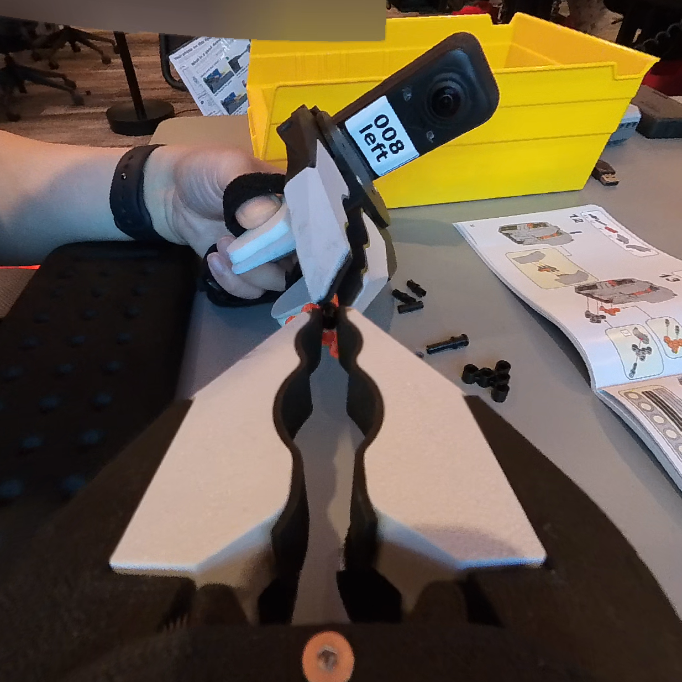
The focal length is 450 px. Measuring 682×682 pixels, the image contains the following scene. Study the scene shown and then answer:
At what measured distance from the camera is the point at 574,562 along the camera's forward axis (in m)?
0.064

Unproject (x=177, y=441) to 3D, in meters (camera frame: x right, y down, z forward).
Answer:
(-0.031, 0.019, 0.084)

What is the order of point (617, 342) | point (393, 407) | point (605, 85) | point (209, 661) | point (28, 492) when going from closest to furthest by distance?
1. point (209, 661)
2. point (393, 407)
3. point (28, 492)
4. point (617, 342)
5. point (605, 85)

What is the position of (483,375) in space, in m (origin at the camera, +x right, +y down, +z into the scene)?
(0.075, 0.019, 0.235)

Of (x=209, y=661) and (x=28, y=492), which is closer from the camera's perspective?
(x=209, y=661)

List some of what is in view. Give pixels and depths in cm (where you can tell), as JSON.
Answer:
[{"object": "connector", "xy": [329, 340]}, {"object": "yellow bin", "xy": [523, 108], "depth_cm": 33.6}]

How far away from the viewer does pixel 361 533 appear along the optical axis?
0.075 m

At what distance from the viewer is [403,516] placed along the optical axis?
70mm

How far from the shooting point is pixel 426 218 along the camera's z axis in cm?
37.1

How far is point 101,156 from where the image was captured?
28.9cm

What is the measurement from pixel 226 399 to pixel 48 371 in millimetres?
168

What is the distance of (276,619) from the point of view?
15.5cm

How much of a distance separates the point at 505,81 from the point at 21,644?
14.86 inches

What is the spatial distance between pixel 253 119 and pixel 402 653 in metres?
0.443

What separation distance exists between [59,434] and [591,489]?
23.1 centimetres

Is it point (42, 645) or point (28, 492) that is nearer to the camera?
point (42, 645)

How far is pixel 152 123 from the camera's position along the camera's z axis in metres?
2.499

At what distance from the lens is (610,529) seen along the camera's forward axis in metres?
0.068
